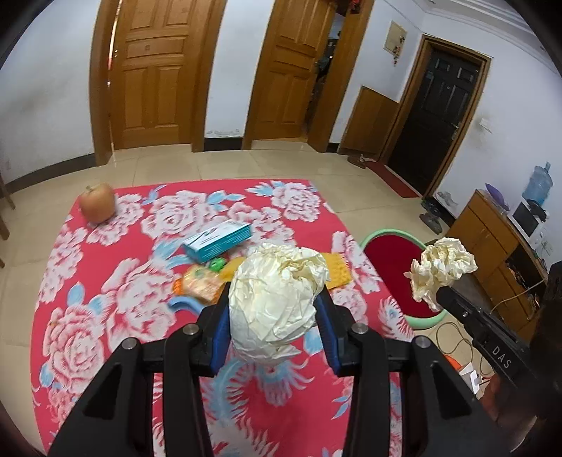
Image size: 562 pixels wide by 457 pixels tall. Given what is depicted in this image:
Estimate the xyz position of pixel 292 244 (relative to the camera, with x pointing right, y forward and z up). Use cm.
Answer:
(2.3, 34.7, -1.9)

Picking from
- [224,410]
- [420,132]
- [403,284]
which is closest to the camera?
[224,410]

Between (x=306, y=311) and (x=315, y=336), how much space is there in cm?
17.5

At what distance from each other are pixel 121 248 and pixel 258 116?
81.23 inches

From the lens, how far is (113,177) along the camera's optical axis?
122.6 centimetres

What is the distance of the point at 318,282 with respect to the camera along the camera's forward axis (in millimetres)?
103

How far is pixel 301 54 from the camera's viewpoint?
5.348ft

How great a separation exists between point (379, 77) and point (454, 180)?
1.403m

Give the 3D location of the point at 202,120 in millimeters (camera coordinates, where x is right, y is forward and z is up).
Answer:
(-618, 1517, 911)

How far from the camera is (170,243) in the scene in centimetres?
29.2

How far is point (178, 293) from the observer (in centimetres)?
22.7

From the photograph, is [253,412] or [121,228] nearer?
[253,412]

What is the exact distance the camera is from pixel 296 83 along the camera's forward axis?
189.9cm

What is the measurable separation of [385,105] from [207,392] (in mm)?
2859

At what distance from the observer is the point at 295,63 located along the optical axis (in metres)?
1.691

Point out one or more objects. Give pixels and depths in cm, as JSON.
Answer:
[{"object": "crumpled paper wad", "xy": [278, 299], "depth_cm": 9.2}, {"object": "printed cloth table cover", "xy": [105, 299], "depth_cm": 20.1}]

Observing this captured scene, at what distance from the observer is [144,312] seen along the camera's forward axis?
0.209 metres

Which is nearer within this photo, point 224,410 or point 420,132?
point 224,410
